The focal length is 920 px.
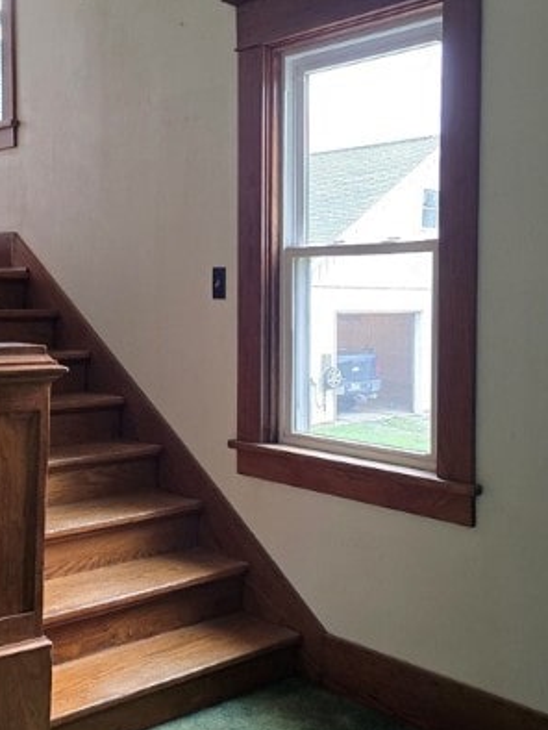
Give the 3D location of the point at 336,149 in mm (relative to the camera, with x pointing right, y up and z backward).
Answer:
(189, 662, -2801)

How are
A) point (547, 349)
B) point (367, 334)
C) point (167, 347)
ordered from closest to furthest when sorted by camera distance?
point (547, 349) → point (367, 334) → point (167, 347)

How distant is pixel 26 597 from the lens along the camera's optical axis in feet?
7.02

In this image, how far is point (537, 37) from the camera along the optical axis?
86.9 inches

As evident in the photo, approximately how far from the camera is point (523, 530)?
7.60ft

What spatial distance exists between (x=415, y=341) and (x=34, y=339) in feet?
5.84

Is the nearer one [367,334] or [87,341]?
[367,334]

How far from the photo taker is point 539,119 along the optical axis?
2216mm

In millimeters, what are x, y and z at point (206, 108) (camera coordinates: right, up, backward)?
(-231, 877, -3106)

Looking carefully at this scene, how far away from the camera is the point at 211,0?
3.06m

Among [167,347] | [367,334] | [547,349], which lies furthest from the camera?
[167,347]

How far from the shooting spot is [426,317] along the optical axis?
2.58m

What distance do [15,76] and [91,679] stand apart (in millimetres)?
2661

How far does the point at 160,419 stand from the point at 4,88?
1.77 m

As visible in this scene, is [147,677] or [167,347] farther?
[167,347]

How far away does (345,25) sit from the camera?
2663 millimetres

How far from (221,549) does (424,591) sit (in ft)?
2.76

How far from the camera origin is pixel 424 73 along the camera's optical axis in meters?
2.56

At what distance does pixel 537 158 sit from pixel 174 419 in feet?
5.38

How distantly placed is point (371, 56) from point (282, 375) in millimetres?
1017

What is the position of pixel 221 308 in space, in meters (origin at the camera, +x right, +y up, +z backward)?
(-0.18, 0.19, -3.11)

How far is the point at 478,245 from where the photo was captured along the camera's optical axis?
2358mm

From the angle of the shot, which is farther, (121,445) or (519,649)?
(121,445)
